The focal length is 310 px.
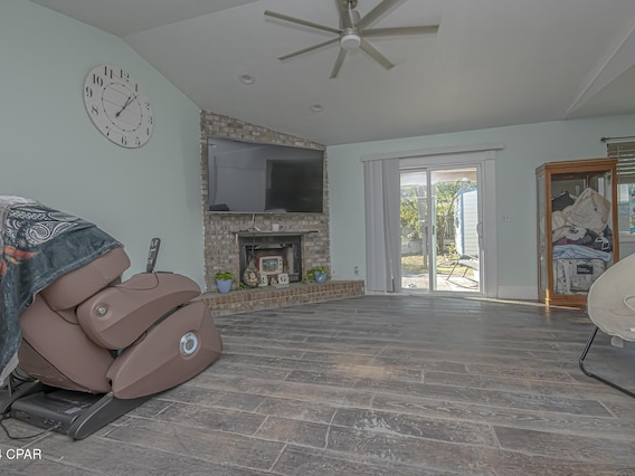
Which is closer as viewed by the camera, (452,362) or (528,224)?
(452,362)

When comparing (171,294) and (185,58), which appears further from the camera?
(185,58)

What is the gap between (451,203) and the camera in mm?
4493

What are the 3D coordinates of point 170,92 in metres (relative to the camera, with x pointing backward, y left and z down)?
(-3.47, 1.64, -1.63)

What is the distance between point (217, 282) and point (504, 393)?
3179 millimetres

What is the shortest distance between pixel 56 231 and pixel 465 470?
195cm

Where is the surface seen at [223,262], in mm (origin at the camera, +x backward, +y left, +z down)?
(-4071, 1241, 315)

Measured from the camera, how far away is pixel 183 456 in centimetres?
130

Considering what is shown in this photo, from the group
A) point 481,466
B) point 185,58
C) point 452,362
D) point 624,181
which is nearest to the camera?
point 481,466

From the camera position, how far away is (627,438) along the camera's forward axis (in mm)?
1326

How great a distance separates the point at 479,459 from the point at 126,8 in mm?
3731

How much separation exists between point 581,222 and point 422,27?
3172 mm

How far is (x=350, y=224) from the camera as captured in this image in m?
4.83

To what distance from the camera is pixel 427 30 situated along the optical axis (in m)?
2.12

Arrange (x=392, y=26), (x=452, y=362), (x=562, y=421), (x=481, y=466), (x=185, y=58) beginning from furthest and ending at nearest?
(x=185, y=58)
(x=392, y=26)
(x=452, y=362)
(x=562, y=421)
(x=481, y=466)

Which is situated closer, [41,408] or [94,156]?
[41,408]

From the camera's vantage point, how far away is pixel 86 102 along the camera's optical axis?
2616mm

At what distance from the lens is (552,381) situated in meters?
1.84

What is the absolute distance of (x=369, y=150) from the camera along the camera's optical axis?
15.5 feet

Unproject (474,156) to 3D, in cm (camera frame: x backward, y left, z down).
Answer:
(-431, -219, -113)

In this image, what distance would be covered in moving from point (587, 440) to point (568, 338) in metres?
1.60

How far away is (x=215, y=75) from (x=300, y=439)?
3441 millimetres

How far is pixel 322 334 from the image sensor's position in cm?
287
